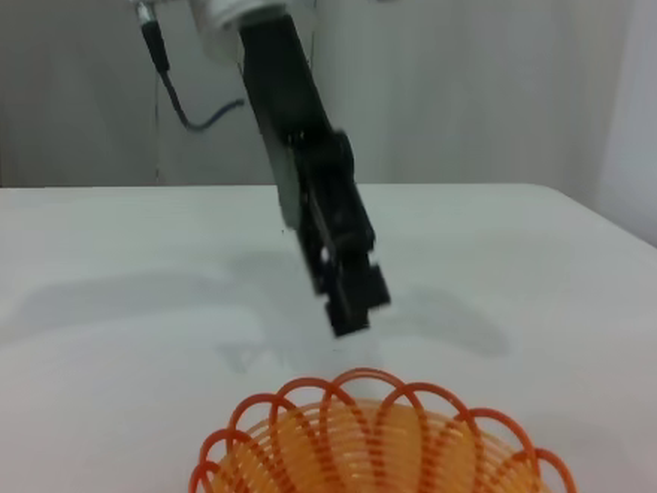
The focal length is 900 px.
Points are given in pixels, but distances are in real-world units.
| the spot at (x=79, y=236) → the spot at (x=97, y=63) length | 1.29 m |
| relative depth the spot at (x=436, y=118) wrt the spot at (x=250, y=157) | -0.60 m |
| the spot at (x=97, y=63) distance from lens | 1.85 m |
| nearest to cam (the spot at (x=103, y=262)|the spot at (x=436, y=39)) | the spot at (x=103, y=262) |
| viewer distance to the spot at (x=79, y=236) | 0.65 m |
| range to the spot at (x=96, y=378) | 0.47 m |
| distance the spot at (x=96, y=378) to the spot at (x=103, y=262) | 0.15 m |
